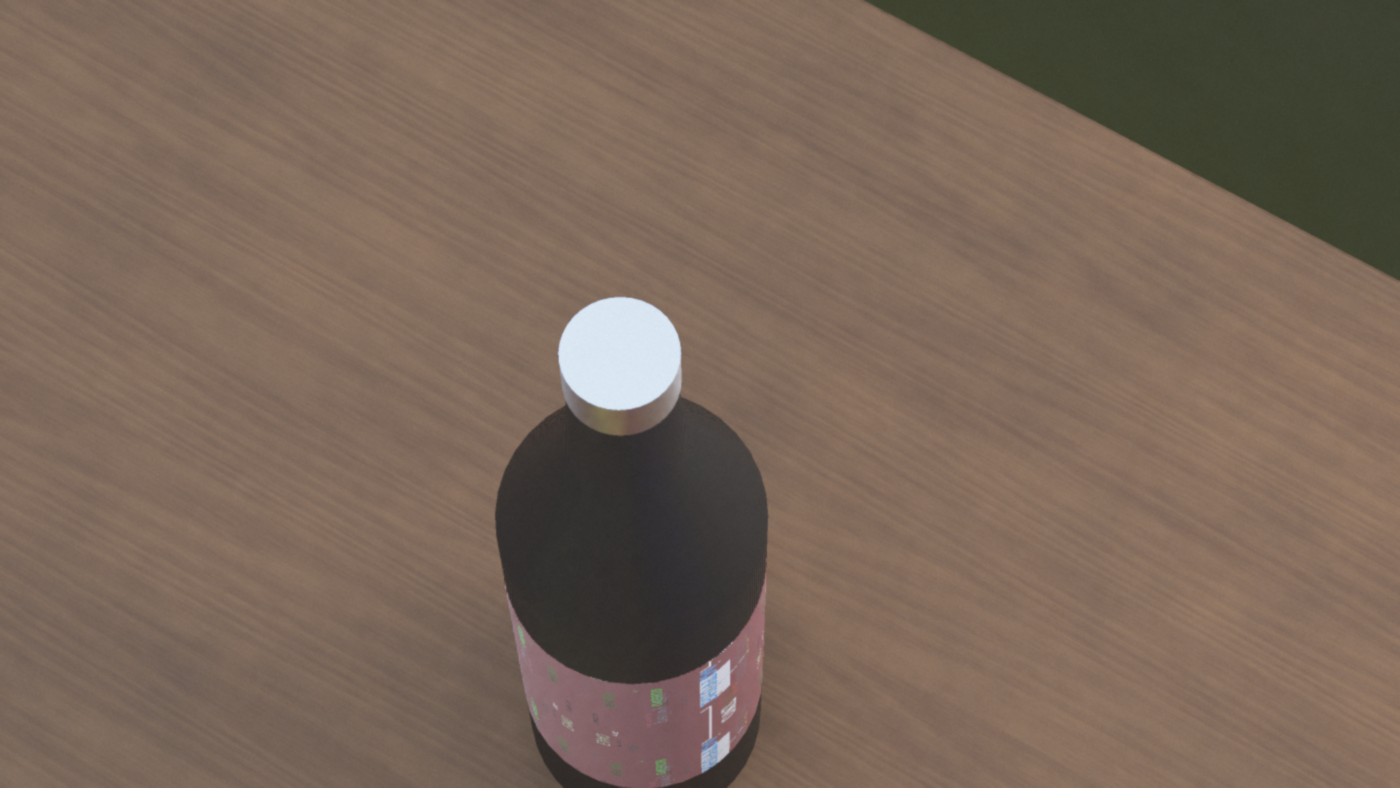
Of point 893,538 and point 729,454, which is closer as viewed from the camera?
point 729,454

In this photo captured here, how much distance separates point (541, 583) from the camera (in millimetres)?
894

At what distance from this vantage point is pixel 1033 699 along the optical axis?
108.5 cm

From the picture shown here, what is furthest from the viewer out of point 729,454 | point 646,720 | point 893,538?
point 893,538

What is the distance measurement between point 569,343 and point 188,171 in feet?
1.28

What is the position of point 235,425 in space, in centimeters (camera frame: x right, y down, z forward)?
(-15.9, 1.1, 112.3)

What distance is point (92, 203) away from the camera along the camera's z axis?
1.16 m

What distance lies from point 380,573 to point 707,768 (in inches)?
5.58

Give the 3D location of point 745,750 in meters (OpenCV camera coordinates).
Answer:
(0.015, 0.115, 1.060)

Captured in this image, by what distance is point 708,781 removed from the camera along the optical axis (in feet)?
3.44

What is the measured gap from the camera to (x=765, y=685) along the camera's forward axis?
3.567ft

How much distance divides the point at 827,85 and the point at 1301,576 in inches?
9.54

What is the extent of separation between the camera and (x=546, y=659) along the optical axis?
941 millimetres

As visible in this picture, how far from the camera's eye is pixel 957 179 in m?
1.16

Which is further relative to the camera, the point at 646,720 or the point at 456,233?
the point at 456,233

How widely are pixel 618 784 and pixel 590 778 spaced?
0.01 metres

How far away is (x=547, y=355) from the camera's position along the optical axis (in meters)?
1.13
